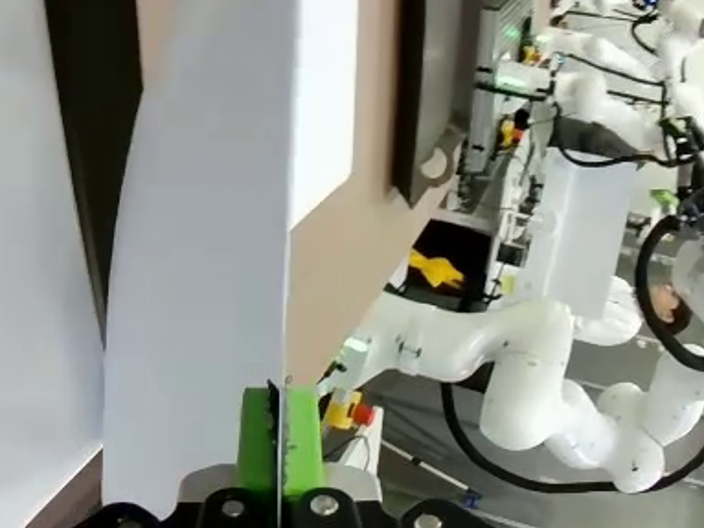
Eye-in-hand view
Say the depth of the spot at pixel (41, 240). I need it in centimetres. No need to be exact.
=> 26 cm or so.
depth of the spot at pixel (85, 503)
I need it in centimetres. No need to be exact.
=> Looks like 34 cm.
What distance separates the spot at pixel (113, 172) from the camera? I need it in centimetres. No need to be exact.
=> Close to 28 cm.
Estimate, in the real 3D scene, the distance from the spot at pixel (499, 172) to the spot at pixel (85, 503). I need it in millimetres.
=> About 2395 mm.
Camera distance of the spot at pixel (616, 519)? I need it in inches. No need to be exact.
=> Estimated at 142 in.
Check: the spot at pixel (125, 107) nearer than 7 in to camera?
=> No
